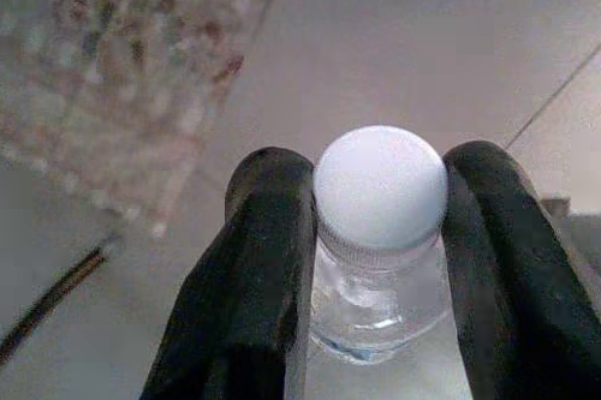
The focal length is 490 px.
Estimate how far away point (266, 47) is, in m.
0.656
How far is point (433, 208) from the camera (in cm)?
9.0
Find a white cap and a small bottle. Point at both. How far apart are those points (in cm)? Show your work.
White cap: pixel (379, 178), depth ≈ 9.4 cm
Small bottle: pixel (381, 286), depth ≈ 10.7 cm
Offset across the image ≈ 2.4 cm
Depth offset = 10.7 - 9.4 = 1.3 cm
Straight-line distance = √(offset across the image² + depth offset²) = √(2.4² + 1.3²) = 2.7 cm
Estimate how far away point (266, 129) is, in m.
0.663
